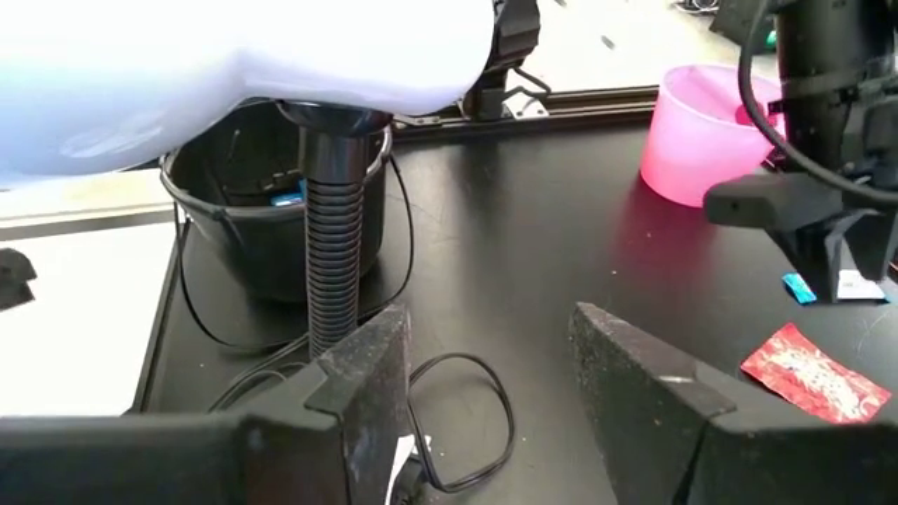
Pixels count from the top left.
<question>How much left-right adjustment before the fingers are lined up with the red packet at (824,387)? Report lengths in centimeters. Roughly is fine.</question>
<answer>30 cm right</answer>
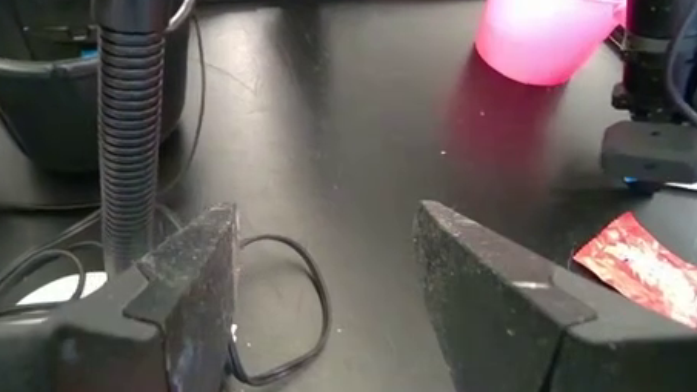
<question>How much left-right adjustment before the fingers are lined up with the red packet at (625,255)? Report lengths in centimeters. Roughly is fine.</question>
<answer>26 cm right</answer>
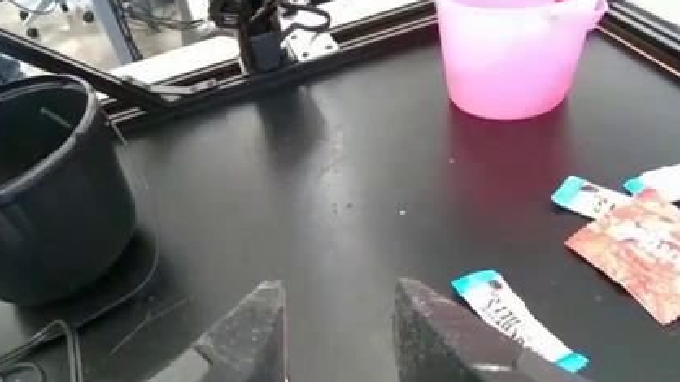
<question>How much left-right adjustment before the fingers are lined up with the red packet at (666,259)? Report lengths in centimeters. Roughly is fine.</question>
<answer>24 cm right</answer>
